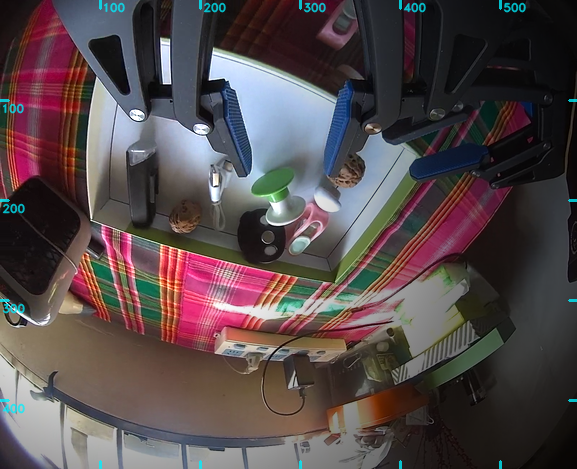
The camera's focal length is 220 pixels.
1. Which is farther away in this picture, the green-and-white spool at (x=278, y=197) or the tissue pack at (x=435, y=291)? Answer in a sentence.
Ranking the green-and-white spool at (x=278, y=197) and the tissue pack at (x=435, y=291) by depth, the farther comes out as the tissue pack.
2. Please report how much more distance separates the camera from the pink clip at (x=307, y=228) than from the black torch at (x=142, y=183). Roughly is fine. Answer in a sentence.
The depth offset of the pink clip at (x=307, y=228) relative to the black torch at (x=142, y=183) is 6 centimeters.
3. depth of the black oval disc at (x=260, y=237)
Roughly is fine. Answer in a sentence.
The estimated depth of the black oval disc at (x=260, y=237) from the camera is 18 centimeters.
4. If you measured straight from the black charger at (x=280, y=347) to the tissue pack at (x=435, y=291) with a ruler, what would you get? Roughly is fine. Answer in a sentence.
The estimated distance from the tissue pack at (x=435, y=291) to the black charger at (x=280, y=347) is 27 centimeters.
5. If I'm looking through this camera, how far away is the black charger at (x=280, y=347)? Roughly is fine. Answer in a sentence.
The camera depth at the black charger at (x=280, y=347) is 33 centimeters.
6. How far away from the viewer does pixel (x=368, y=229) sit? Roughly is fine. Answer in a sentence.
Measured from the camera, pixel (x=368, y=229) is 19 centimeters away.
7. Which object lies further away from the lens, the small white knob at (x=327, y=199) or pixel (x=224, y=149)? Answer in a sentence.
In terms of distance to the camera, between the small white knob at (x=327, y=199) and pixel (x=224, y=149) the larger belongs to the small white knob at (x=327, y=199).
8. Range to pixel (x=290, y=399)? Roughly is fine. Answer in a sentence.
The camera sees pixel (x=290, y=399) at a depth of 43 centimeters.
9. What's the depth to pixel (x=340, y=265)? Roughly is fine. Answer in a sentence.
Along the camera's viewing axis, pixel (x=340, y=265) is 21 centimeters out.
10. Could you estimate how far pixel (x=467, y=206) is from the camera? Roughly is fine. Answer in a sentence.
Looking through the camera, pixel (x=467, y=206) is about 23 centimeters away.
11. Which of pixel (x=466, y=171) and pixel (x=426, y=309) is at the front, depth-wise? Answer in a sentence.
In this photo, of pixel (x=466, y=171) and pixel (x=426, y=309), the one closer to the camera is pixel (x=466, y=171).
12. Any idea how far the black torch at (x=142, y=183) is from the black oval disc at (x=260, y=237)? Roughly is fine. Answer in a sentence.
Measured point to point, the black torch at (x=142, y=183) and the black oval disc at (x=260, y=237) are 10 centimeters apart.
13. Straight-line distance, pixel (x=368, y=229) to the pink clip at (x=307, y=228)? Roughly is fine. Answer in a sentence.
The distance separating pixel (x=368, y=229) and the pink clip at (x=307, y=228) is roughly 5 centimeters.
